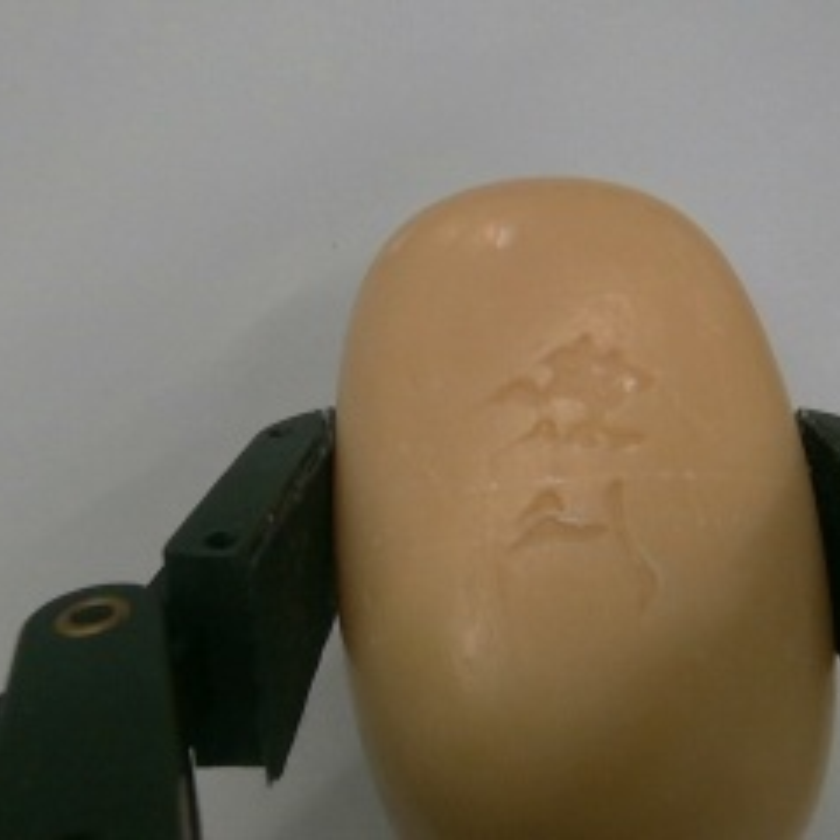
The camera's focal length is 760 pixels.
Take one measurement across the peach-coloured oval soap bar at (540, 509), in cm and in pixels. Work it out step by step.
Physical size ≈ 5.2 cm
Edges: (337, 509), (813, 509)
Apparent size = 813 - 337 = 476 px
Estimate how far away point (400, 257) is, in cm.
9.3
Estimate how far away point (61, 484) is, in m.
0.14
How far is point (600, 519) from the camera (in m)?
0.07
